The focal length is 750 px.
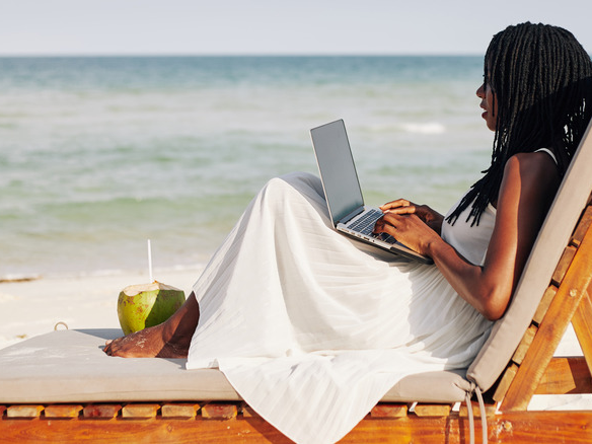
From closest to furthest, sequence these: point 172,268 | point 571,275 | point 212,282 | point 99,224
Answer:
point 571,275
point 212,282
point 172,268
point 99,224

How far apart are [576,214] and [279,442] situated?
1139 millimetres

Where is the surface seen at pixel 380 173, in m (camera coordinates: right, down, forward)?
(1.55, -0.88, 13.70)

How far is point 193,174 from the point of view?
12.9 metres

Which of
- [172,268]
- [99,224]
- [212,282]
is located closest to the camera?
[212,282]

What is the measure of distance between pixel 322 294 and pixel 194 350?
48 centimetres

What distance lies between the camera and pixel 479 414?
2262mm

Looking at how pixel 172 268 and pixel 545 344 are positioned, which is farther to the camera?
pixel 172 268

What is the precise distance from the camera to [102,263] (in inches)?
311

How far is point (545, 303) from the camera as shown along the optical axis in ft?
7.43

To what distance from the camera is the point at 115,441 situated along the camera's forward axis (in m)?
2.41

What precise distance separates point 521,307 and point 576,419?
371 millimetres

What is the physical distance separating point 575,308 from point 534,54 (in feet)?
2.77

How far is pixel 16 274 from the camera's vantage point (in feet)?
24.4

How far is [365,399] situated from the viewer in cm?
227

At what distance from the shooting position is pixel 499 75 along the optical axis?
254cm

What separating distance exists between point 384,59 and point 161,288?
50.4 meters

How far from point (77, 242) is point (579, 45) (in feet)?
23.5

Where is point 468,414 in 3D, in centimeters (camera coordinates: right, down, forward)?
(51, 57, 223)

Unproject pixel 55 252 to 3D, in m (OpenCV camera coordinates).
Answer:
(-2.67, 0.34, 8.26)

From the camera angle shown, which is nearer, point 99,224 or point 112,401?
point 112,401

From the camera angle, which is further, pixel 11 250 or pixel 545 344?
pixel 11 250

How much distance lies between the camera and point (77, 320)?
547 cm
